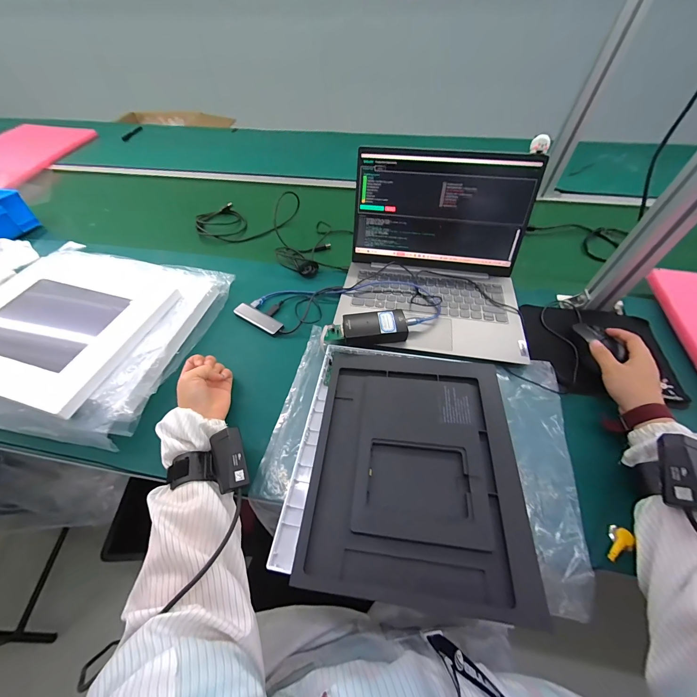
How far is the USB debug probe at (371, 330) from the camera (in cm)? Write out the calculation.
Opposite edges: (342, 332), (408, 324)
True size ≈ 10.9 cm
Apparent size = √((408 - 342)² + (332 - 324)²) = 66 px
Focal length ≈ 290 px
Depth = focal length · true size / apparent size = 290 · 10.9 / 66 = 47.9 cm
